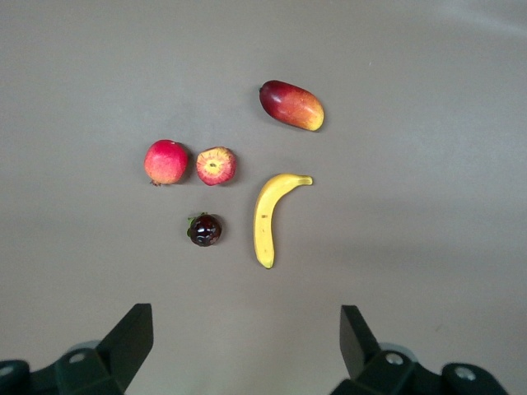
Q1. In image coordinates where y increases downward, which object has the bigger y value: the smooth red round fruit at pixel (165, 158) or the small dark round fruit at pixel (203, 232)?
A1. the small dark round fruit

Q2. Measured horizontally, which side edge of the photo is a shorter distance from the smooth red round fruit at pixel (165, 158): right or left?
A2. left

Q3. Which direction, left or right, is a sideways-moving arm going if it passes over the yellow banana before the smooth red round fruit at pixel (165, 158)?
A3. left

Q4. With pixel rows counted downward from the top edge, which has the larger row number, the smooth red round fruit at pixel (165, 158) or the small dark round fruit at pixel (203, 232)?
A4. the small dark round fruit

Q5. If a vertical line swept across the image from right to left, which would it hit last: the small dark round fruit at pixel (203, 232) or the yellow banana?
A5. the small dark round fruit

